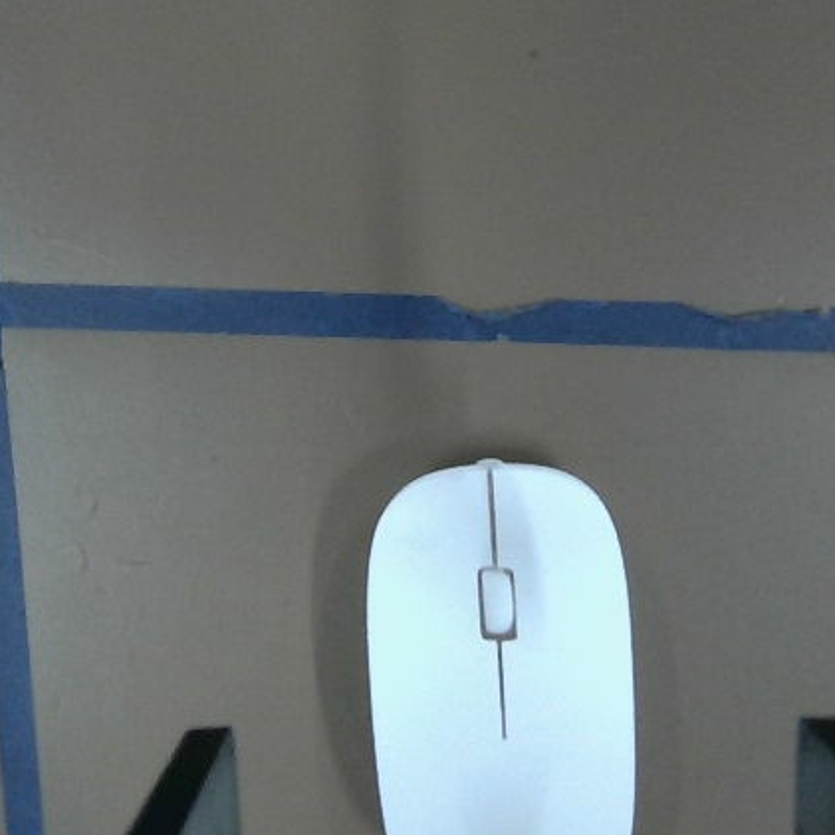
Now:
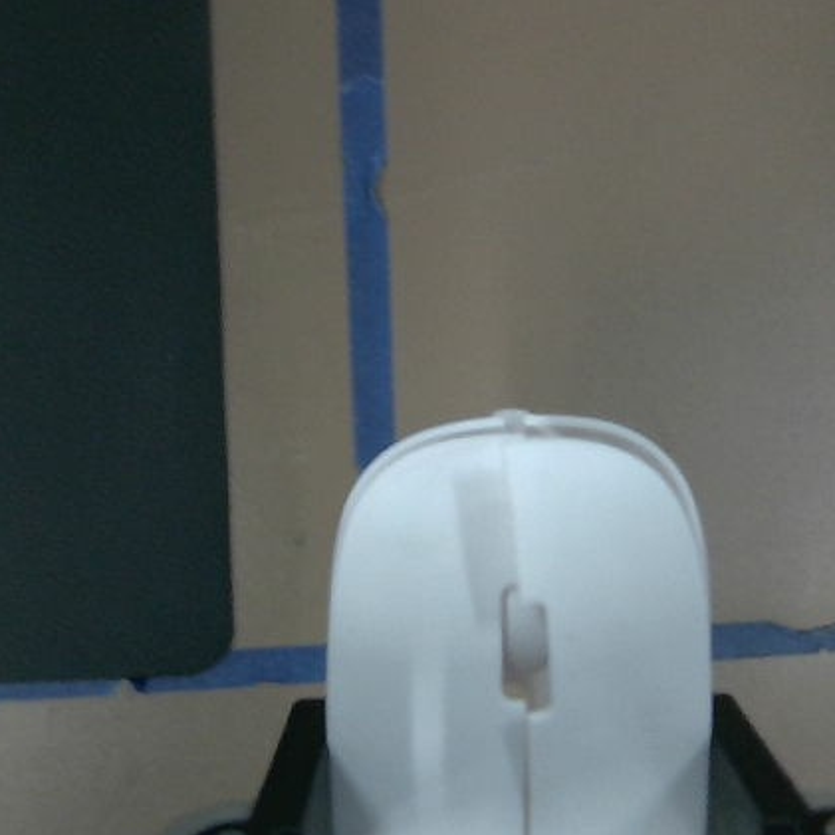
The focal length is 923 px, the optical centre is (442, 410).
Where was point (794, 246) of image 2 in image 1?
out of view
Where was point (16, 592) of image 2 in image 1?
out of view
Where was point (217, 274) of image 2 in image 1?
out of view
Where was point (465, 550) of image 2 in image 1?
out of view
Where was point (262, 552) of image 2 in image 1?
out of view
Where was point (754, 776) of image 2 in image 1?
on the gripper
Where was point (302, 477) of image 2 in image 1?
out of view
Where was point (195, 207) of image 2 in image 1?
out of view
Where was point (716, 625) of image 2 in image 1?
[373, 299]
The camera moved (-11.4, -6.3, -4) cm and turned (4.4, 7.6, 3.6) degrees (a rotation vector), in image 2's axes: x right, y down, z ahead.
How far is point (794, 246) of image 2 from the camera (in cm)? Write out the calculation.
Same point in image 1: out of view, so can't triangulate
Depth ~ 22.6 cm
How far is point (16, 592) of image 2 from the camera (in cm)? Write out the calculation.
Same point in image 1: out of view, so can't triangulate
Depth ~ 21.6 cm
